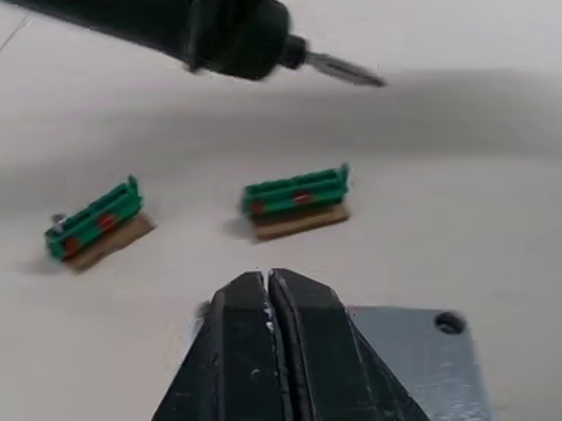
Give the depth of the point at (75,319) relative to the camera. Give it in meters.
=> About 0.22 meters.
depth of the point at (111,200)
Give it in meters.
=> About 0.25 meters.
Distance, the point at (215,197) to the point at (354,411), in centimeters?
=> About 21 centimeters.
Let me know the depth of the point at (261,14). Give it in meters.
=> About 0.22 meters.
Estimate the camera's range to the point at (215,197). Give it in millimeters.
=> About 272 millimeters.
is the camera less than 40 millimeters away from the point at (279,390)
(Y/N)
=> N.
